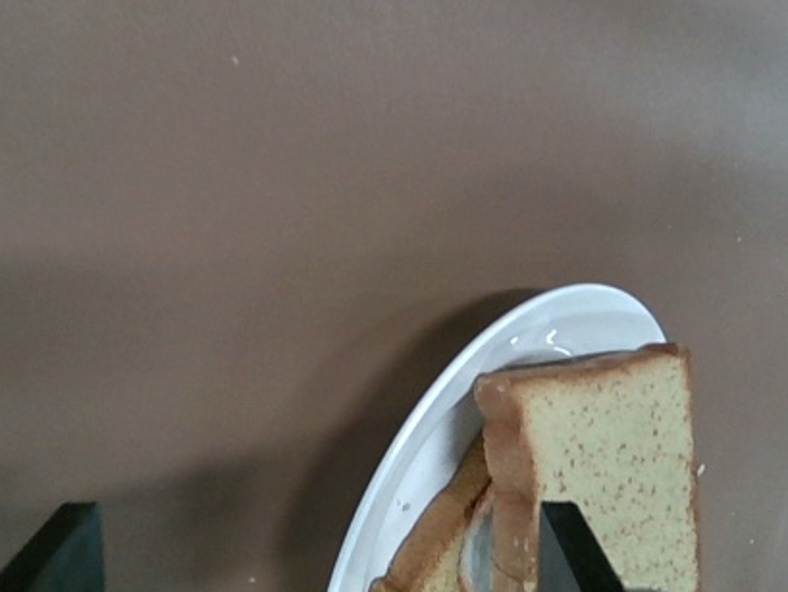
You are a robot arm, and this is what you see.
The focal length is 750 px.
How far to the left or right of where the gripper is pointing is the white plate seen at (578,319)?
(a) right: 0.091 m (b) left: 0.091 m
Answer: a
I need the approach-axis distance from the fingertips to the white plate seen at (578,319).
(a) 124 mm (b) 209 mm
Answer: a
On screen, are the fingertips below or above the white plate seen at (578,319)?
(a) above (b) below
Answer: b
